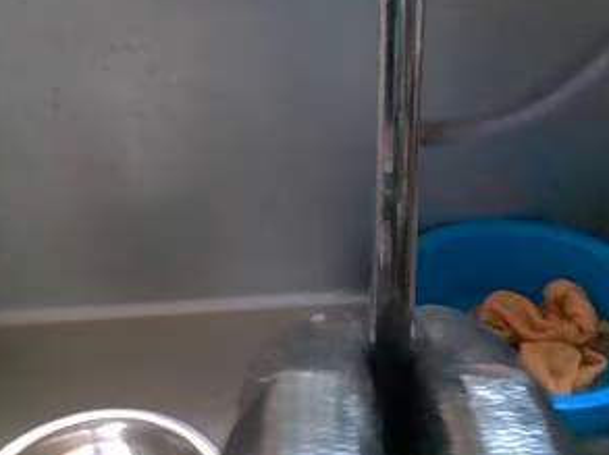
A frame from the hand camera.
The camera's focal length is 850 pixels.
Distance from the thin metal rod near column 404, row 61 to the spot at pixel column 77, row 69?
~40.2 centimetres
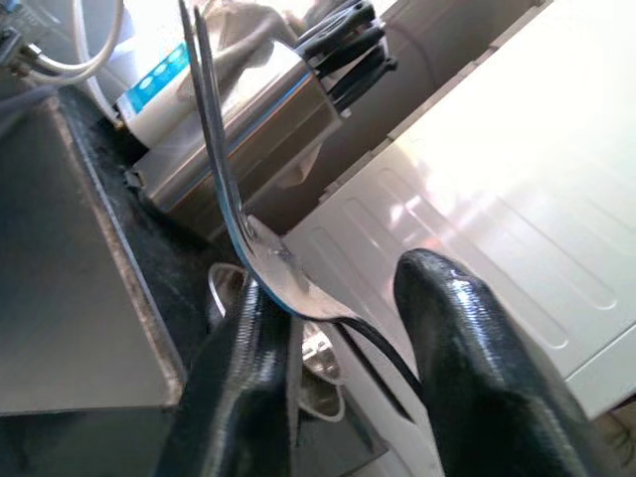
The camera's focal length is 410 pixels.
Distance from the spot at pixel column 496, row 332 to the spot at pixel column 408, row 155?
~70.8 centimetres
